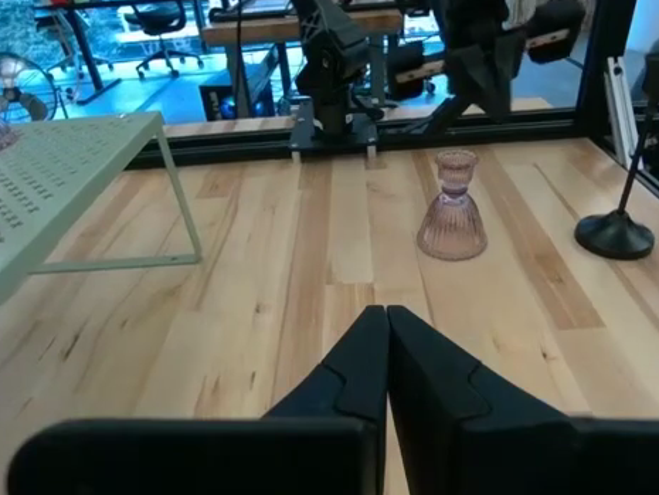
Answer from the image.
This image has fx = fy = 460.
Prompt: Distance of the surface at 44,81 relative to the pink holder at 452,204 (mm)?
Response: Roughly 4366 millimetres in a straight line.

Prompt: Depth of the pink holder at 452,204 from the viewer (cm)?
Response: 44.0 centimetres.

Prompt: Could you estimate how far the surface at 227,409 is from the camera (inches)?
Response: Approximately 13.0 inches.

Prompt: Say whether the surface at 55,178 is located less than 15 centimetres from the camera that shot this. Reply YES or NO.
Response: NO

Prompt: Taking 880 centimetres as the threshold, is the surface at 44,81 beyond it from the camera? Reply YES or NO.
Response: NO

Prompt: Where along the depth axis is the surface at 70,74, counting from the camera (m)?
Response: That's 4.044 metres.

